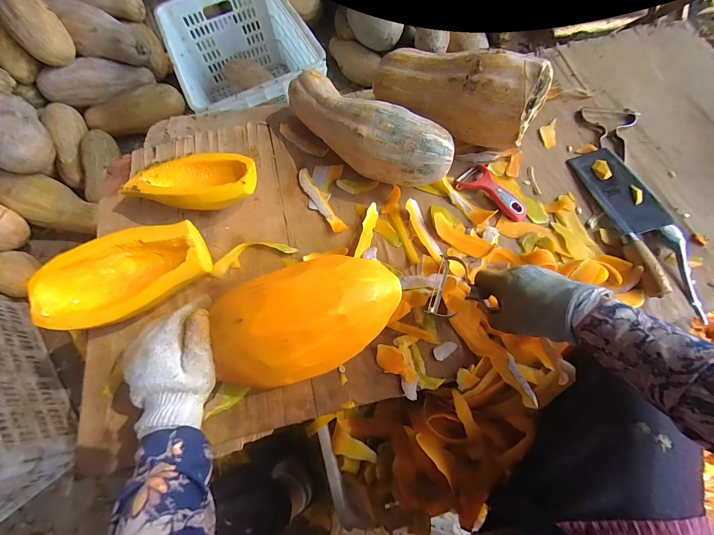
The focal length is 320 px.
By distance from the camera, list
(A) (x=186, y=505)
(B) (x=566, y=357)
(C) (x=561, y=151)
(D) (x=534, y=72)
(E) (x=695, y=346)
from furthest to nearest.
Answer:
(C) (x=561, y=151)
(D) (x=534, y=72)
(B) (x=566, y=357)
(A) (x=186, y=505)
(E) (x=695, y=346)

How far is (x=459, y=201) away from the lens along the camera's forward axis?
1.797ft

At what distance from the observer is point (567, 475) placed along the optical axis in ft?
1.14

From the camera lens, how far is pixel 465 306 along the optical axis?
1.344 feet

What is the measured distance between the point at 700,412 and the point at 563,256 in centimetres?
29.0

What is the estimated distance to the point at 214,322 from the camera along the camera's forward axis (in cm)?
37.5

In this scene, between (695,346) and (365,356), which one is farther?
(365,356)

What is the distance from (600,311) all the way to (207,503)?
17.62 inches

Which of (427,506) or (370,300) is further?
(427,506)

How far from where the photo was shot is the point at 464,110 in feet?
1.68

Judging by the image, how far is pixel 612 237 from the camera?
50.5 centimetres

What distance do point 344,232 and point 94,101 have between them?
41.40 inches

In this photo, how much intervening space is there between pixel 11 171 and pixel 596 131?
1.39 metres

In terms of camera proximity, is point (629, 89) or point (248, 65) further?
point (248, 65)

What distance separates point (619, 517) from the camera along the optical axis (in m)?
0.31

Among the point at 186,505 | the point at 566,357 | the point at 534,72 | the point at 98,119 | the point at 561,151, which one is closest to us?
the point at 186,505

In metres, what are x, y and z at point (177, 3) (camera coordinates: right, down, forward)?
(-0.522, -0.768, 0.920)

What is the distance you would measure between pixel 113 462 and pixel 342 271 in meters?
0.40

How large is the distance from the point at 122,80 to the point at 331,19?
2.495 feet

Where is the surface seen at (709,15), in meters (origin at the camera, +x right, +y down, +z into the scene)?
(1.344, -0.960, 1.205)

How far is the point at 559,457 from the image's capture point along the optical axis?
0.36 m

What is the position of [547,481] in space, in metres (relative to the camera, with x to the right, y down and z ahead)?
(0.212, 0.238, 0.352)

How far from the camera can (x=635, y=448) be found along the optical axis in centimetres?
32.7
